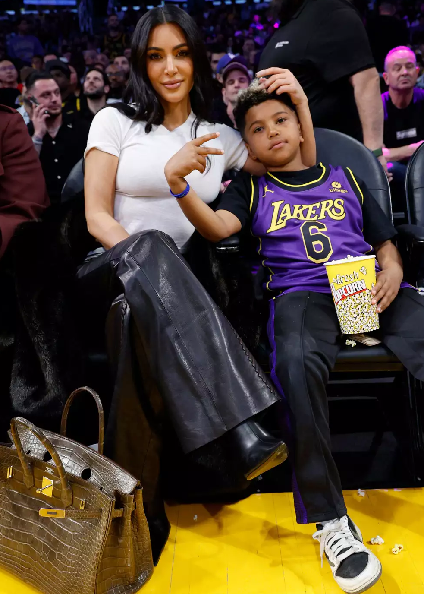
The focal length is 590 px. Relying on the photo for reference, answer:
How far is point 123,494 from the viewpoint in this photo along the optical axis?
128cm

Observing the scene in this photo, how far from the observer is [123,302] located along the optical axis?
1451mm

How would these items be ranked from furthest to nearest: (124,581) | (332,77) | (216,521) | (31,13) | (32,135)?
(31,13) > (32,135) > (332,77) > (216,521) > (124,581)

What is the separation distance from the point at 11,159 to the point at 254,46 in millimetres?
5965

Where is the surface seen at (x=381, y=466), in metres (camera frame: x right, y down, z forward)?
(0.54, 0.54, 1.88)

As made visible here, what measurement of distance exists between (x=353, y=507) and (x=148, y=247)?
0.92m

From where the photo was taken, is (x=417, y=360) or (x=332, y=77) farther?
(x=332, y=77)

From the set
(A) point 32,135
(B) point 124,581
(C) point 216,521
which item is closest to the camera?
(B) point 124,581

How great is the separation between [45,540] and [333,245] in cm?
109

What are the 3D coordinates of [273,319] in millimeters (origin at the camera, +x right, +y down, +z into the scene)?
(171, 62, 1657)

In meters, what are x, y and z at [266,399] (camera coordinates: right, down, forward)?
(0.12, 0.24, 1.36)

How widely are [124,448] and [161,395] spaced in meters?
0.18

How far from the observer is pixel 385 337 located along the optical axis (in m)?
1.59

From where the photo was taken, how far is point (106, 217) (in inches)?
69.6

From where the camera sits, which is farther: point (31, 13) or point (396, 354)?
point (31, 13)

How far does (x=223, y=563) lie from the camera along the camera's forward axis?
1.47m

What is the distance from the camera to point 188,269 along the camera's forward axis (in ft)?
4.76

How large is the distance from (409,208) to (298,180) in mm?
505

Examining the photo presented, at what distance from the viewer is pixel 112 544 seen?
1.30 metres

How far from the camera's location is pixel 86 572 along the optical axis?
4.13 ft

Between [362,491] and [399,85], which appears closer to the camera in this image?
[362,491]

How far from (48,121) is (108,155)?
2.02 m

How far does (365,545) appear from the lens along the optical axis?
1501 mm
